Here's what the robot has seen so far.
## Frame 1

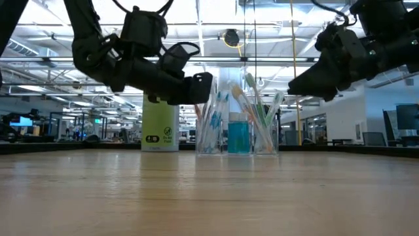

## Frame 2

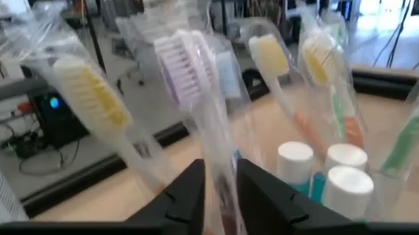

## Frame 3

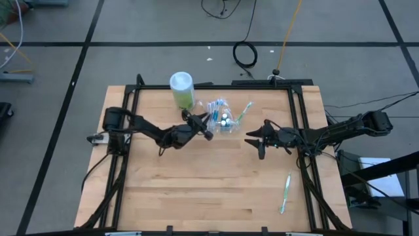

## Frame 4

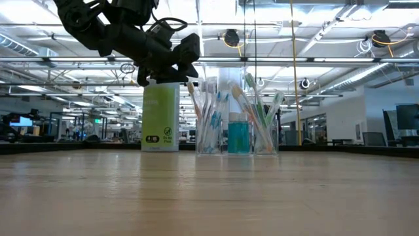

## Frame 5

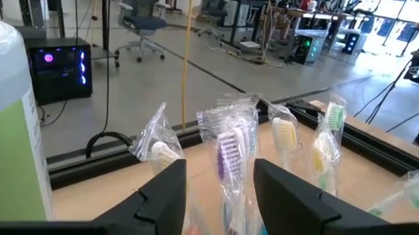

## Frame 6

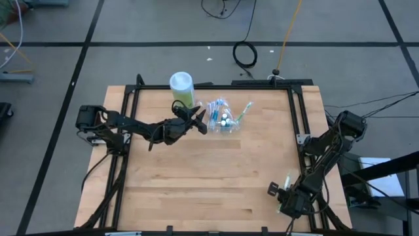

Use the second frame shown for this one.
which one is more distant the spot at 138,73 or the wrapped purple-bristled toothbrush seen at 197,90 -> The spot at 138,73
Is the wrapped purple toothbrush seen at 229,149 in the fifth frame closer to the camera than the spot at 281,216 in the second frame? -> No
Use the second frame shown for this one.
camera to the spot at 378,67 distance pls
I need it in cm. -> Approx. 58.4 cm
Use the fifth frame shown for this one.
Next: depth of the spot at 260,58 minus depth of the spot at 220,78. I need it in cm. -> Approx. 92.1 cm
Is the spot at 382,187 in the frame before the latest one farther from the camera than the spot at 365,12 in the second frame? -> No
